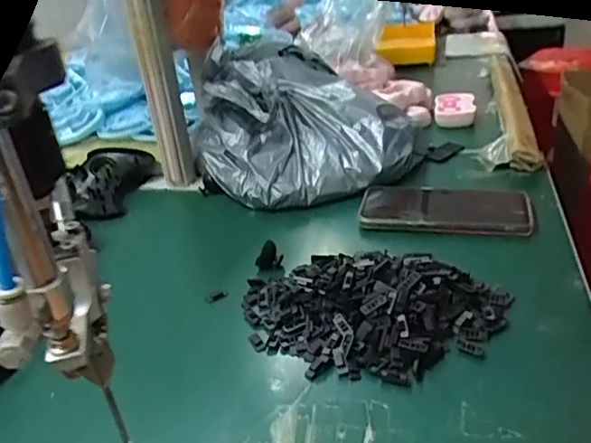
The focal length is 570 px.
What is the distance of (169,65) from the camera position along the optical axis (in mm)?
651

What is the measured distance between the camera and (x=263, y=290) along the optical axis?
0.486m

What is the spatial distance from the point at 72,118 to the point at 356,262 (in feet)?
1.780

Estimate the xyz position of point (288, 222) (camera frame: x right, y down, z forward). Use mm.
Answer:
(-7, 1, 619)

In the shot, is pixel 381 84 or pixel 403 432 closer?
pixel 403 432

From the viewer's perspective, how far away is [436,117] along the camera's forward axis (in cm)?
77.4

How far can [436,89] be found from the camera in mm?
1077

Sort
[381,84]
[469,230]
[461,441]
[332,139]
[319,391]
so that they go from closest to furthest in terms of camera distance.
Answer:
[461,441], [319,391], [469,230], [332,139], [381,84]

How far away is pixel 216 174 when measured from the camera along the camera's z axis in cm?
67.1

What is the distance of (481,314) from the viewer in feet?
1.398

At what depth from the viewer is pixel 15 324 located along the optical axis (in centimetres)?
15.6

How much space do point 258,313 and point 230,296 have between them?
0.140 ft

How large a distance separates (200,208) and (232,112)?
0.121m

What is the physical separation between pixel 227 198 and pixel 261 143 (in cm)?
7.6

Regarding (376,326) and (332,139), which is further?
(332,139)

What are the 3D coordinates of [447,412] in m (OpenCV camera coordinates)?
(0.096, 0.120, 0.360)

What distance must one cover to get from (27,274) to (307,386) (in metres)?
0.255

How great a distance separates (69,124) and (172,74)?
250 mm

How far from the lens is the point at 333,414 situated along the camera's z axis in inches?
14.39

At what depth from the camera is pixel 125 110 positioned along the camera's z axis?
88.6 cm

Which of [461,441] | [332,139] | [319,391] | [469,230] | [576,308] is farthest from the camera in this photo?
[332,139]

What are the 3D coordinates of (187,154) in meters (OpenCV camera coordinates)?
(-0.134, -0.083, 0.709)

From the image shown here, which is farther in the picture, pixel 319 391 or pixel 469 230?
pixel 469 230
